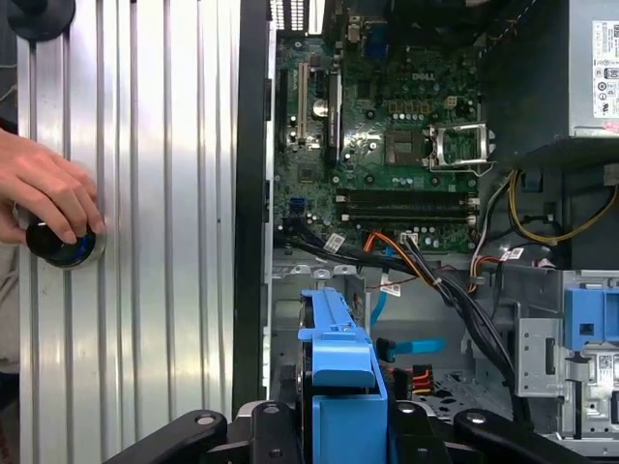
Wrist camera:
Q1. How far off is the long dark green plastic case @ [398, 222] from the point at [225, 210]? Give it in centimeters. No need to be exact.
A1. not visible

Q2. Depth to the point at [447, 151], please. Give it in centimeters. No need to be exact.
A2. approximately 44 cm

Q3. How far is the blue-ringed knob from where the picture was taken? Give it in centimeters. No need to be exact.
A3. approximately 40 cm

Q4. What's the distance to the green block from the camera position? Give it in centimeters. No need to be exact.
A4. not in view

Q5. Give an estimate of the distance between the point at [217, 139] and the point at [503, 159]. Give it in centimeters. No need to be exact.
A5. approximately 32 cm

